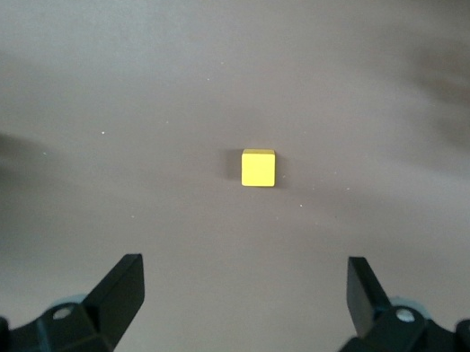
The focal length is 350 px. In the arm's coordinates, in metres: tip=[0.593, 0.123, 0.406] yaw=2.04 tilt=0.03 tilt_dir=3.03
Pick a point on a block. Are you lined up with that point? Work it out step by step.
Block: pixel (259, 169)
Where the gripper would land: (258, 156)
Gap right in the picture ≈ 0.000 m
Gap up in the picture ≈ -0.019 m
Picture right, in the arm's axes = (cos(yaw), sin(yaw)) = (cos(2.04), sin(2.04)) = (-0.452, 0.892)
Picture up, in the arm's axes = (-sin(yaw), cos(yaw)) = (-0.892, -0.452)
Move = gap right × picture right + gap up × picture up = 0.000 × (-0.452, 0.892) + (-0.019) × (-0.892, -0.452) = (0.017, 0.009) m
Goal = tip + move = (0.593, 0.123) + (0.017, 0.009) = (0.610, 0.132) m
Distance to move = √(0.017² + 0.009²) = 0.019 m
Lined up (within 0.02 m)? 0.019 < 0.02, so yes
